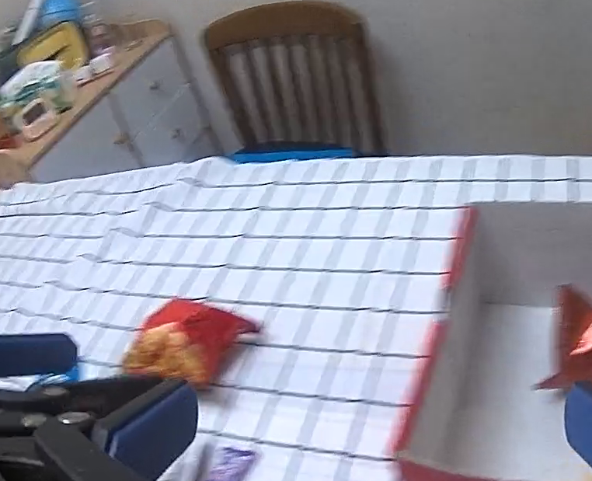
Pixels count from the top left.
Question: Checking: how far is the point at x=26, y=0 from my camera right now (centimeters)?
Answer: Roughly 132.2 centimeters.

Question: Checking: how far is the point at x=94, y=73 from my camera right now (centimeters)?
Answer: Roughly 123.4 centimeters.

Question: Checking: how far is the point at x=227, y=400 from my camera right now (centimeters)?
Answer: Roughly 47.2 centimeters.

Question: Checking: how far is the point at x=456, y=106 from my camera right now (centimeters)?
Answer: Roughly 130.1 centimeters.

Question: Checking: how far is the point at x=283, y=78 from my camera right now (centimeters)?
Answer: Roughly 136.3 centimeters.

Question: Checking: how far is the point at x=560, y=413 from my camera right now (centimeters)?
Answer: Roughly 36.2 centimeters.

